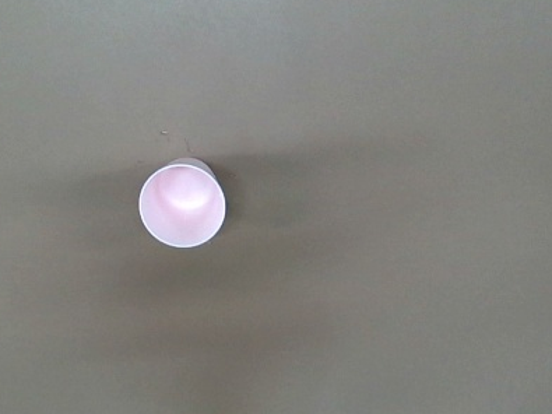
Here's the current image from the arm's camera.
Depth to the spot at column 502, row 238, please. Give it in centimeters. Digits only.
60.5
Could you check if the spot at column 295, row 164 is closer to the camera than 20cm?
No
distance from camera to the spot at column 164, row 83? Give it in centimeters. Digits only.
52.1
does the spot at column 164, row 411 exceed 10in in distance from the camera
Yes
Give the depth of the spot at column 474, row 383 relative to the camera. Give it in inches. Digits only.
25.8
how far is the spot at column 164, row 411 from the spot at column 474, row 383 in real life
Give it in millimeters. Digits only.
373
